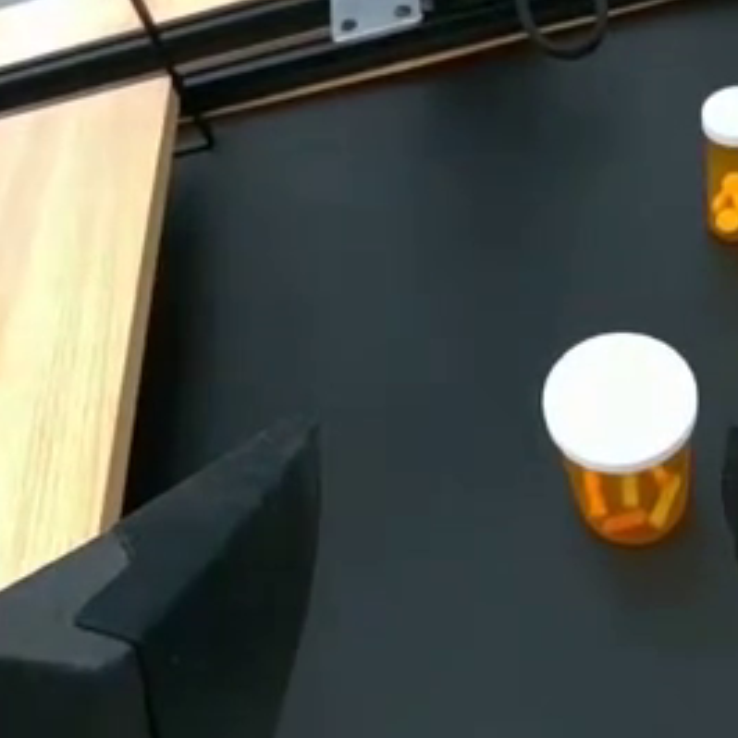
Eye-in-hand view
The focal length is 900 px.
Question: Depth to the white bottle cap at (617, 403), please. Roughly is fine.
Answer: 264 mm

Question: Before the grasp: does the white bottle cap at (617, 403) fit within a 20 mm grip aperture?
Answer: No

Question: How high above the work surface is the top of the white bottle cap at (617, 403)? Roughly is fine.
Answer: 66 mm

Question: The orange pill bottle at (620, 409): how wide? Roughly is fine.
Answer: 38 mm

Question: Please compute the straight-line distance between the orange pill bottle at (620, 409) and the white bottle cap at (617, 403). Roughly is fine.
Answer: 2 mm

